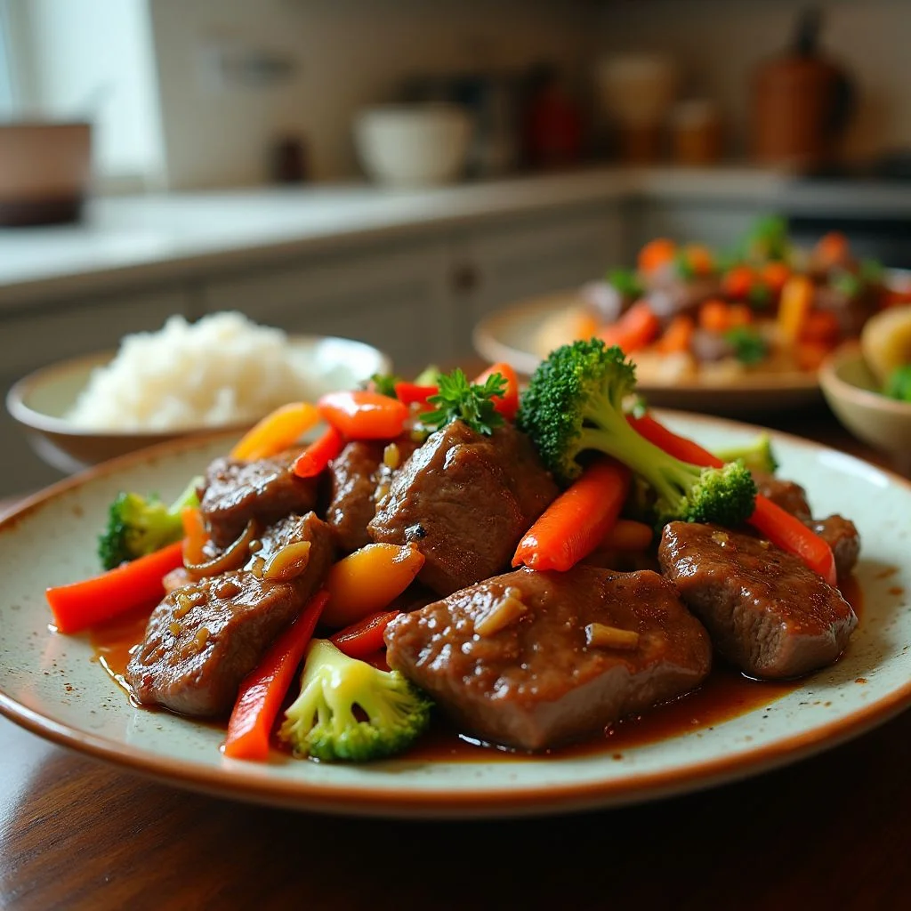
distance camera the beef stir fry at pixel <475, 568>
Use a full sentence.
The camera sees the beef stir fry at pixel <475, 568> at a depth of 18.5 in.
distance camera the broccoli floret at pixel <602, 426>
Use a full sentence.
The camera sees the broccoli floret at pixel <602, 426> at a depth of 19.7 in.
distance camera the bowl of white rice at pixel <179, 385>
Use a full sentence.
The camera sees the bowl of white rice at pixel <179, 385> at a depth of 26.0 in.
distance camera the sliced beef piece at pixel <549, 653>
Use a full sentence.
The camera sees the sliced beef piece at pixel <549, 653> at a depth of 17.0 in.
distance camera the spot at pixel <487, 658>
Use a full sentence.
The camera sees the spot at pixel <487, 658> at a depth of 16.9 in.
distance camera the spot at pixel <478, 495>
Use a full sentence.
The camera sees the spot at pixel <478, 495> at a depth of 18.5 in.
